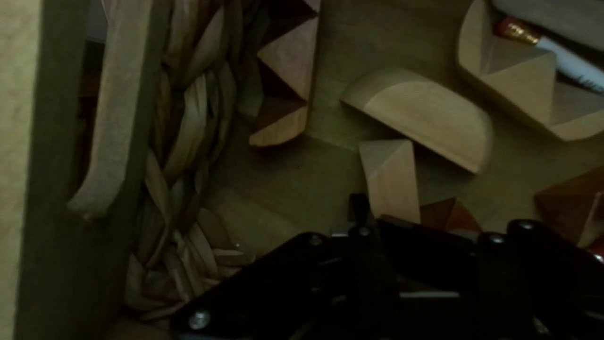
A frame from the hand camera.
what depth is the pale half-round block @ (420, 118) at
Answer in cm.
13.9 cm.

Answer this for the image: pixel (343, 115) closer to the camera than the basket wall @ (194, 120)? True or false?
False.

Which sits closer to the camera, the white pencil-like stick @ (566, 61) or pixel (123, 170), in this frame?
Pixel (123, 170).

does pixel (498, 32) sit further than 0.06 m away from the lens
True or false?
True.

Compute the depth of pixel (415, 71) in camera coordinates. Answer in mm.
158 mm.

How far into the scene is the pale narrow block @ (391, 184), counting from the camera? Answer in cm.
14.1 cm.

